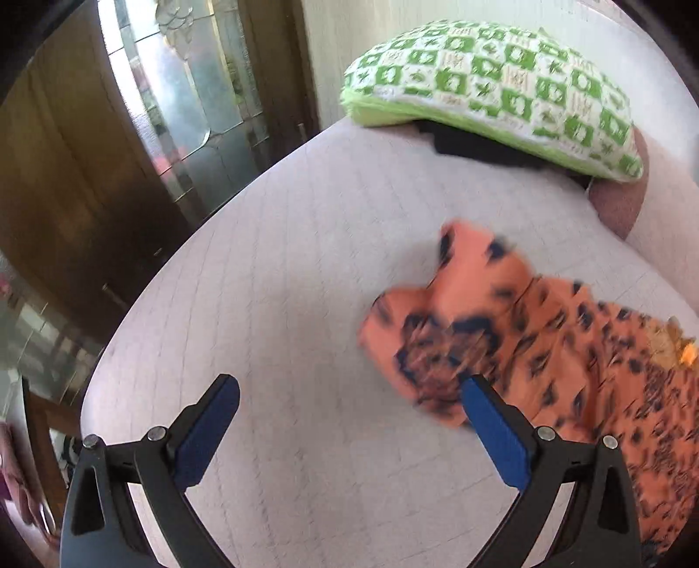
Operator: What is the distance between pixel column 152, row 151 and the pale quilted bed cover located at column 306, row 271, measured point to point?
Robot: 65.6 cm
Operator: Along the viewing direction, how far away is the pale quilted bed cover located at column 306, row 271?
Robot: 20.6 cm
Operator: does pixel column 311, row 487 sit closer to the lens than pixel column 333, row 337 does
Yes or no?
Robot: Yes
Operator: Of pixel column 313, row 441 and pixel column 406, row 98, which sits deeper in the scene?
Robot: Pixel column 406, row 98
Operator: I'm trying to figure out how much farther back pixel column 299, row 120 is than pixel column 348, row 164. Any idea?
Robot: 50.2 cm
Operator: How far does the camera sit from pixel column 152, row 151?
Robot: 47.3 cm
